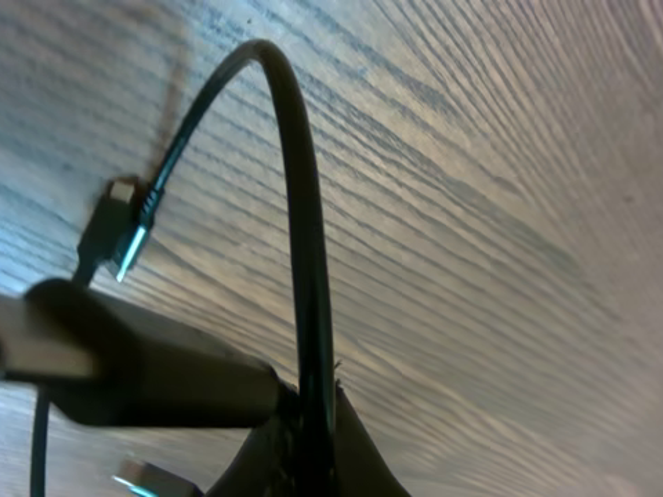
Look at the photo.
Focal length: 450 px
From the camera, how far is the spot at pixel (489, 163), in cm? 23.0
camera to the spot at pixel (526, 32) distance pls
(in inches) 7.9
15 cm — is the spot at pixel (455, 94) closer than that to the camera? no
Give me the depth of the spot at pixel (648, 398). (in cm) 46.6
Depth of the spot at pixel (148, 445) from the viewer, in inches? 9.2
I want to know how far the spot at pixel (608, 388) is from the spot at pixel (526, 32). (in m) 0.351
